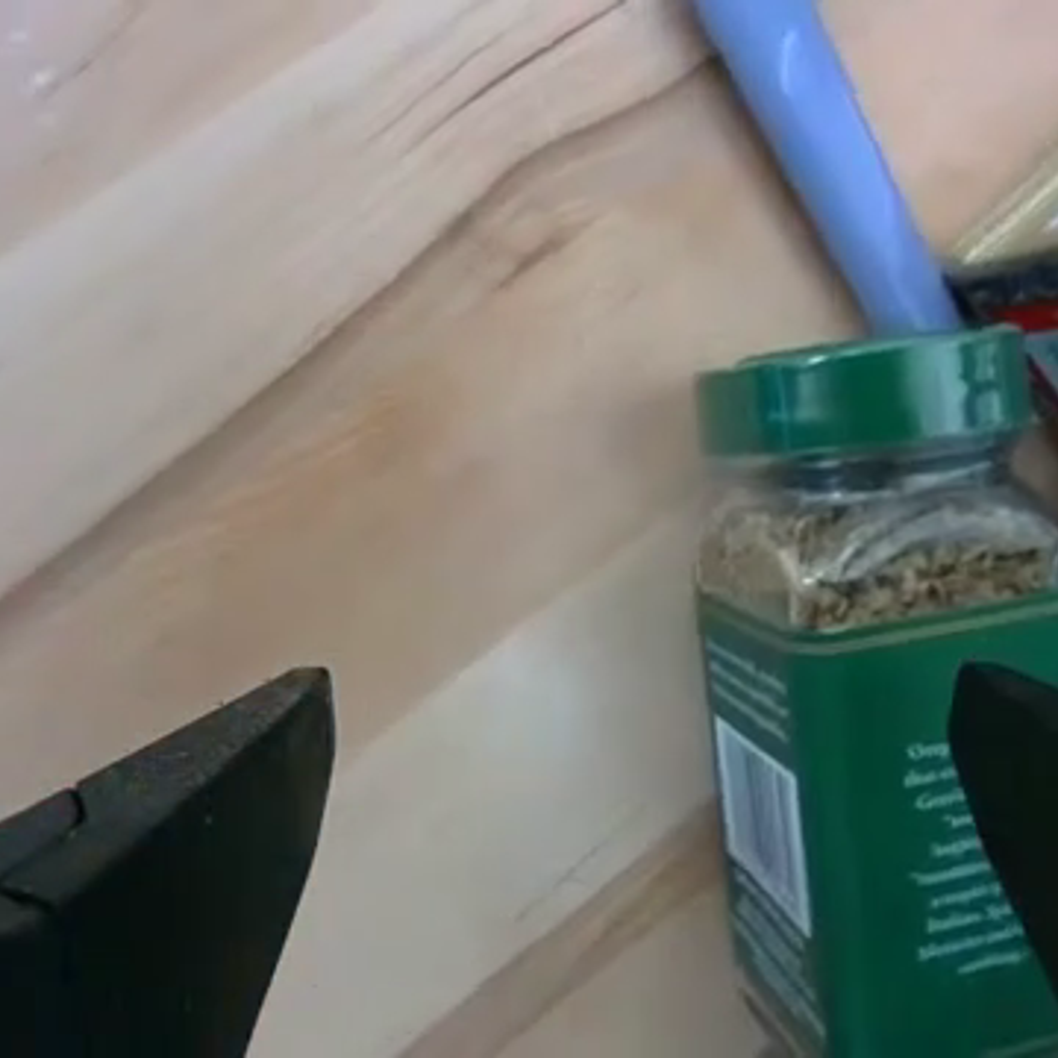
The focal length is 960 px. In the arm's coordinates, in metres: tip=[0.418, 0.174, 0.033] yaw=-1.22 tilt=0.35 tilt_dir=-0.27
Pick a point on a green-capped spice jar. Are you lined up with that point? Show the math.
Green-capped spice jar: at (883, 562)
Where the gripper would land: (570, 640)
Offset right in the image ~ 0.031 m
Offset up in the image ~ 0.015 m
Image right, in the arm's axes = (cos(yaw), sin(yaw)) = (cos(-1.22), sin(-1.22)) = (0.344, -0.939)
Image up, in the arm's axes = (-sin(yaw), cos(yaw)) = (0.939, 0.344)
Move = offset right * image right + offset up * image up = 0.031 * (0.344, -0.939) + 0.015 * (0.939, 0.344) = (0.025, -0.024) m
Target = tip + move = (0.418, 0.174) + (0.025, -0.024) = (0.443, 0.150) m
Distance to move = sqrt(0.025**2 + (-0.024)**2) = 0.035 m
Lined up (within 0.02 m)? 0.035 >= 0.02, so no
